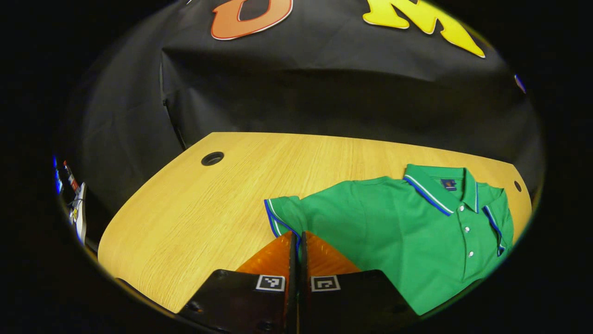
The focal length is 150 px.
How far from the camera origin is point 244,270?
0.233 feet

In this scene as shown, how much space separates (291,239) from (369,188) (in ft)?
0.49

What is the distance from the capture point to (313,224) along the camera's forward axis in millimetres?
164

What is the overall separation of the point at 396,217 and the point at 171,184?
406 millimetres

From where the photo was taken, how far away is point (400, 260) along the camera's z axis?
10.5 centimetres

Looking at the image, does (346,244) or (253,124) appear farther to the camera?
(253,124)

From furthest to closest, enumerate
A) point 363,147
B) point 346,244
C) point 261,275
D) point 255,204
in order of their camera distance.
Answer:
point 363,147 > point 255,204 > point 346,244 > point 261,275

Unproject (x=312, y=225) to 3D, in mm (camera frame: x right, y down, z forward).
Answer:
(19, 75, 164)

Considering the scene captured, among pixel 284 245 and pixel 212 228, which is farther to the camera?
pixel 212 228

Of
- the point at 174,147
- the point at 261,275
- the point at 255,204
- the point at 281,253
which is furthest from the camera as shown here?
the point at 174,147

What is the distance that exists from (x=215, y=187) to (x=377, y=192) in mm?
266

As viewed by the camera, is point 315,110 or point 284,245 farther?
point 315,110

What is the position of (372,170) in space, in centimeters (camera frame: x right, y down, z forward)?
(14.2, 0.1, 24.8)

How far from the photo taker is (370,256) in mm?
121

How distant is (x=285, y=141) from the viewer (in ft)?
1.13

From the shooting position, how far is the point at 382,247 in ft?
0.41

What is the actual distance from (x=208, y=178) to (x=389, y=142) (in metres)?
0.43

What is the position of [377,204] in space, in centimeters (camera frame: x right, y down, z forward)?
(11.3, 5.5, 17.7)

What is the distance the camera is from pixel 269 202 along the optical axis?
0.18 m

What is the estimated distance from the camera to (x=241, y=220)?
0.597 ft

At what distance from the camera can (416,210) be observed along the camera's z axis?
0.505 feet

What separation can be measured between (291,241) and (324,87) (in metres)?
0.34

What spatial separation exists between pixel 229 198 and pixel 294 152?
0.17 metres
